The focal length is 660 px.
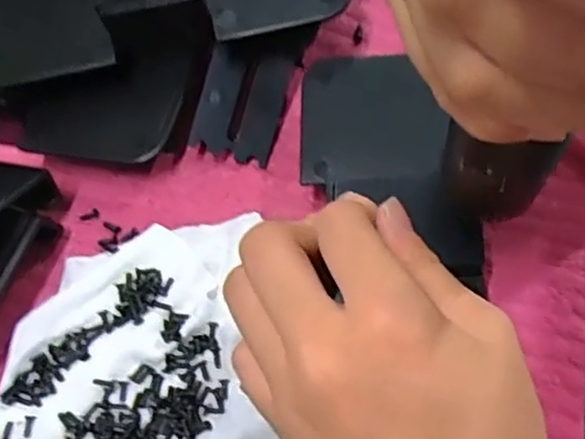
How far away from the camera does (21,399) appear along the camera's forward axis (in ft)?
0.893

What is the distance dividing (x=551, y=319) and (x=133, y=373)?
6.55 inches

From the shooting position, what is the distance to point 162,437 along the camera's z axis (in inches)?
10.10

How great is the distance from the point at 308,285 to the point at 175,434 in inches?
3.71

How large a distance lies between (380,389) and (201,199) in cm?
14.4

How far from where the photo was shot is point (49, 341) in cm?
28.0

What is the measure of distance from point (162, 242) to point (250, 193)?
0.041m

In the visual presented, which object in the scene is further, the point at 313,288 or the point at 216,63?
the point at 216,63

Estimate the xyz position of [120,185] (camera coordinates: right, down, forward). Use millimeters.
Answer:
(-72, -14, 307)

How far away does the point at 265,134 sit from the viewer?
0.999ft

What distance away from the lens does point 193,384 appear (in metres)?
0.262

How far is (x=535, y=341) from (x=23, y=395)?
19.9cm

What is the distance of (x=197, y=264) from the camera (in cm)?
28.2

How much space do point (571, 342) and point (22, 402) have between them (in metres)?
0.214

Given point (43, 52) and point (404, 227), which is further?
point (43, 52)

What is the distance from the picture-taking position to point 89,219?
301 millimetres

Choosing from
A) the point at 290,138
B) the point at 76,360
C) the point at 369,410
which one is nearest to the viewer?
the point at 369,410

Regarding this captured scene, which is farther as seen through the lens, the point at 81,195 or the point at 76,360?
the point at 81,195

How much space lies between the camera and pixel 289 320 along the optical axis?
196 mm

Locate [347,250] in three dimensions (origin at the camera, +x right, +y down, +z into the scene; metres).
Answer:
(0.017, 0.009, 0.200)

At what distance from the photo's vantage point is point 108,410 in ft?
0.874

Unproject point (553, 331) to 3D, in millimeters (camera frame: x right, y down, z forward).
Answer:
(104, 45, 250)

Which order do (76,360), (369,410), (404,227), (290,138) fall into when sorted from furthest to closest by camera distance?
(290,138) → (76,360) → (404,227) → (369,410)
